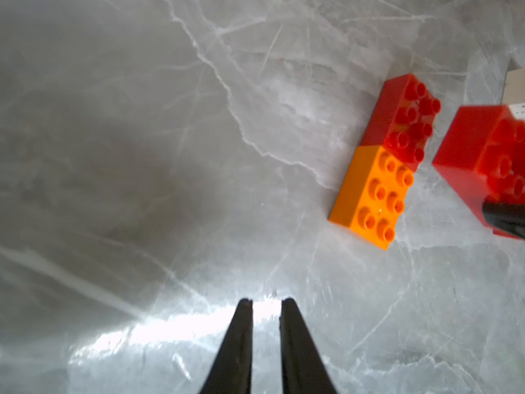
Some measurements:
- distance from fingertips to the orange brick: 8.6cm
